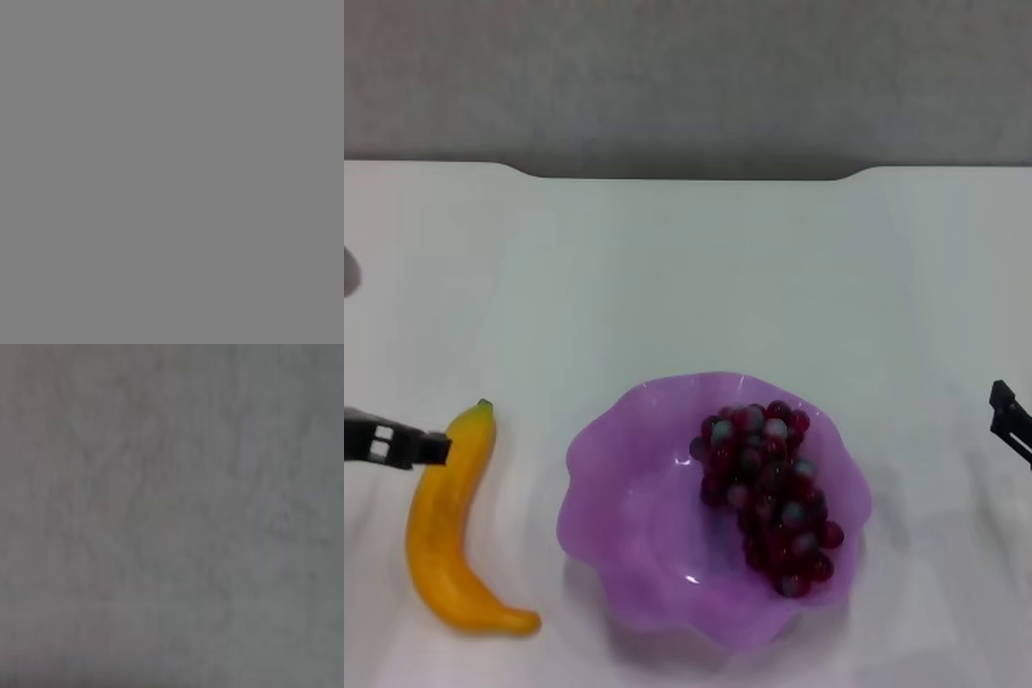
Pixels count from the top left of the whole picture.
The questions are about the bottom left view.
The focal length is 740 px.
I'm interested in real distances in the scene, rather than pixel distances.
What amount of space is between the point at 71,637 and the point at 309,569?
193mm

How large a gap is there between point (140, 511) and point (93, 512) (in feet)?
0.119

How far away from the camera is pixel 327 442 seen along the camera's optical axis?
1.749 ft

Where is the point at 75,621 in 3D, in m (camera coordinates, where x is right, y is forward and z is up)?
(-0.077, 0.585, -0.084)

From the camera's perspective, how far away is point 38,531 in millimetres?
576

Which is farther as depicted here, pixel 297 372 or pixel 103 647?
pixel 103 647

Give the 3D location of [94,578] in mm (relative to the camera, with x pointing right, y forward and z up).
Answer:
(-60, 575, -49)

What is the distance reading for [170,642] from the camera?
57.8 centimetres

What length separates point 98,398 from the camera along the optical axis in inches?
21.73

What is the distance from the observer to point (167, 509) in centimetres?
55.7

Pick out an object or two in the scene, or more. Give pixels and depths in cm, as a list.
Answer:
- grey wall [98, 460]: 55.9 cm

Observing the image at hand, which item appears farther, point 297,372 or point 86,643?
point 86,643

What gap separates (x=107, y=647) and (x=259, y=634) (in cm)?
12.0

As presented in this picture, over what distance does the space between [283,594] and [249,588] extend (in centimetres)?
2.5

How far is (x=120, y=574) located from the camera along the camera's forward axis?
1.876 feet

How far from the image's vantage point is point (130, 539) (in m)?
0.565

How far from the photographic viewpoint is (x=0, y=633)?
0.597 metres
